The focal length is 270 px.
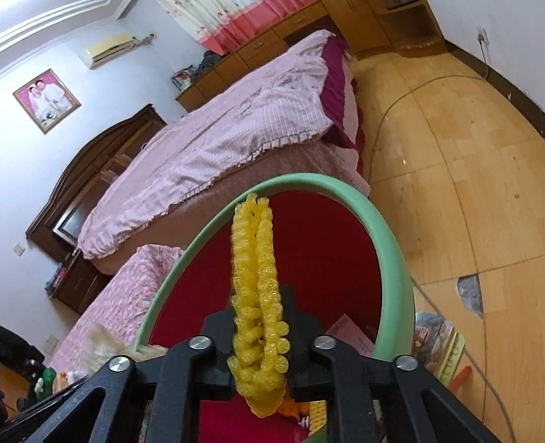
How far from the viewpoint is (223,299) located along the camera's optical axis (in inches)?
11.49

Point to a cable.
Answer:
(473, 360)

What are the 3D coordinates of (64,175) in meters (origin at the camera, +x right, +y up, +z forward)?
(-1.894, 0.430, 1.861)

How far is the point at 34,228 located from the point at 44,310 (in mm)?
691

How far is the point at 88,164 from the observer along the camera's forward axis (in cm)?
207.5

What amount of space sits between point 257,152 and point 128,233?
84.7cm

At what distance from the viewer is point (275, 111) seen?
679 mm

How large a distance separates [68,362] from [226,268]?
41.6cm

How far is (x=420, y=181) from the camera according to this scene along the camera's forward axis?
2.977 feet

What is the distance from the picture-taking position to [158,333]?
0.24m

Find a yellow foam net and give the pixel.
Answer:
(256, 285)

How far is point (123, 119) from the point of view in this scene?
2.53 meters

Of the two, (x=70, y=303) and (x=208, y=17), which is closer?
(x=70, y=303)

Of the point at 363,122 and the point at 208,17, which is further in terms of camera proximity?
the point at 208,17

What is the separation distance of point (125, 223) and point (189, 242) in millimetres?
438

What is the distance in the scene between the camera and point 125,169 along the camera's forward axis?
2321 mm

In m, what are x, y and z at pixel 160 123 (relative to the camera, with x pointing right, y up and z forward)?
(-1.331, 1.180, 2.844)

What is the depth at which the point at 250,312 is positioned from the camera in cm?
8.7

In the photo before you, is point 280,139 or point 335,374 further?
point 280,139
